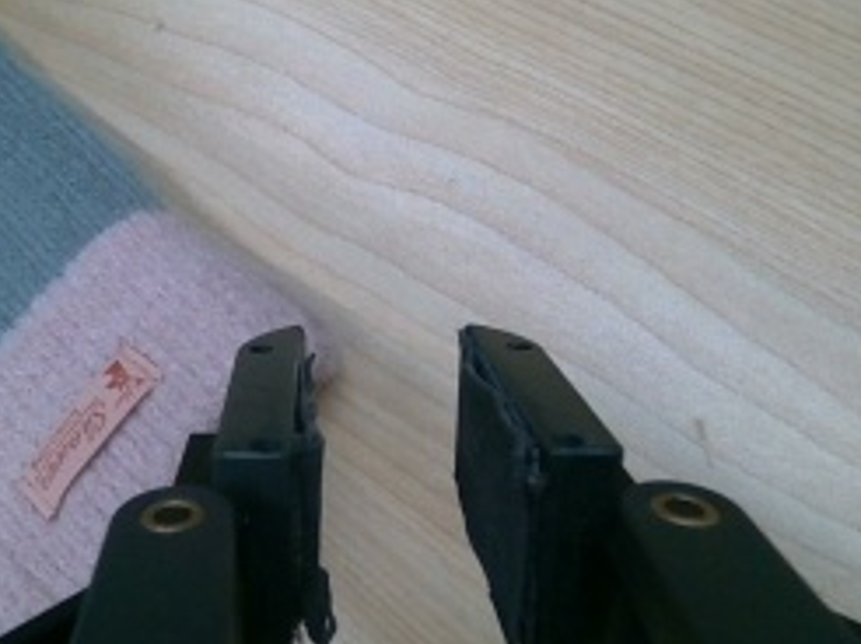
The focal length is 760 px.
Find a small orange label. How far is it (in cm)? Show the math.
Position in the image: (89, 428)
Edges: (31, 503), (145, 356)
Size in pixels = √((145 - 31)² + (503 - 356)²) = 186 px
True size ≈ 3.2 cm
Distance = focal length × true size / size in pixels = 760 × 3.2 / 186 = 13.1 cm
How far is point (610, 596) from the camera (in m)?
0.07
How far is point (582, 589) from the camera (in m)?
0.07
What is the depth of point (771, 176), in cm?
17.0
